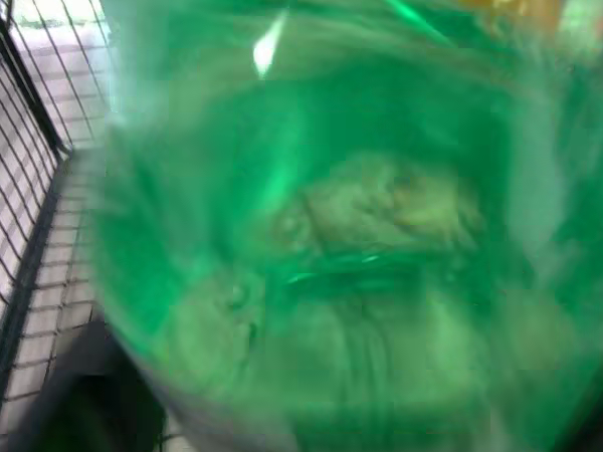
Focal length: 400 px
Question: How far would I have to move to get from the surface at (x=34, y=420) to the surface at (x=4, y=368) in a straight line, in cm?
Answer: 11 cm

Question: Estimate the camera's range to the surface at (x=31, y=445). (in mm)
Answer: 57 mm

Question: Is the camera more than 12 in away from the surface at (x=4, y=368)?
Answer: no

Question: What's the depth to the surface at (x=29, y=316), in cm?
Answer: 16 cm

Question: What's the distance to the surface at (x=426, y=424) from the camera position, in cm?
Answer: 9 cm

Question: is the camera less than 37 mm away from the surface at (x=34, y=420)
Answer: no

